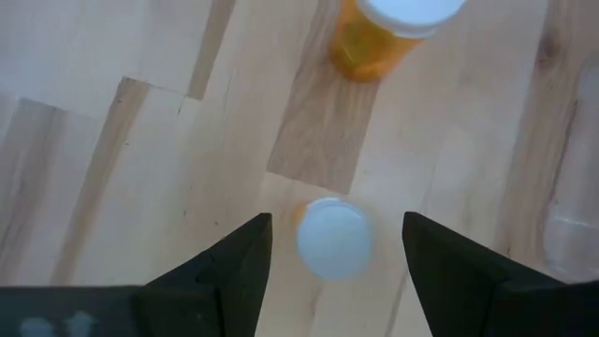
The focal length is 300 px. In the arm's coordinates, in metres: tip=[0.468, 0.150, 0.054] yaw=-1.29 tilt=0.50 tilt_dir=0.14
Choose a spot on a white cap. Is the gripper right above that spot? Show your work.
White cap: at (332, 237)
Spot straight below the gripper: (330, 221)
Error right in the picture ~ -0.001 m
Error up in the picture ~ -0.004 m
Picture right, in the arm's axes = (cos(yaw), sin(yaw)) = (cos(-1.29), sin(-1.29)) = (0.277, -0.961)
Picture up, in the arm's axes = (-sin(yaw), cos(yaw)) = (0.961, 0.277)
Move = error right * picture right + error up * picture up = -0.001 * (0.277, -0.961) + (-0.004) * (0.961, 0.277) = (-0.004, 0.000) m
New position = tip + move = (0.468, 0.150) + (-0.004, 0.000) = (0.464, 0.150) m
Length of the move = sqrt((-0.004)**2 + 0.000**2) = 0.004 m
Lined up (within 0.02 m)? 0.004 < 0.02, so yes
